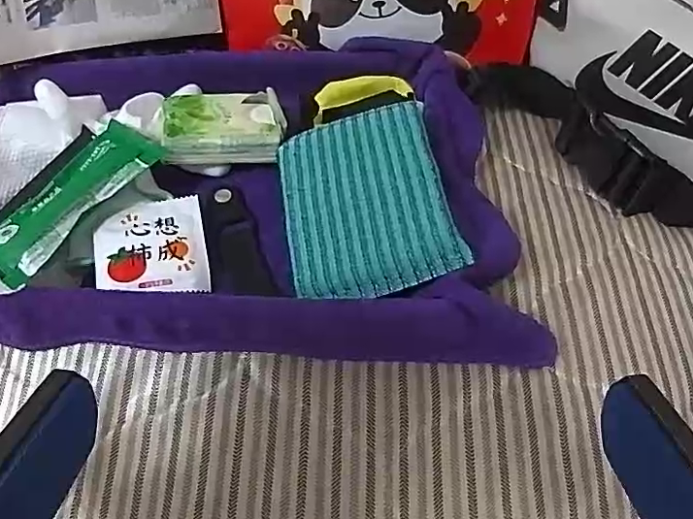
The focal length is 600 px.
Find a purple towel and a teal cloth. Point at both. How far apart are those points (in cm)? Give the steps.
Purple towel: pixel (447, 322), depth ≈ 28.0 cm
Teal cloth: pixel (367, 216), depth ≈ 30.6 cm
Difference across the image ≈ 6.3 cm
Depth difference = 30.6 - 28.0 = 2.6 cm
Distance = √(difference across the image² + depth difference²) = √(6.3² + 2.6²) = 6.8 cm
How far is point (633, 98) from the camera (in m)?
0.354
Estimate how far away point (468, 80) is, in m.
0.424
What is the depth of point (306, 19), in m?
0.407
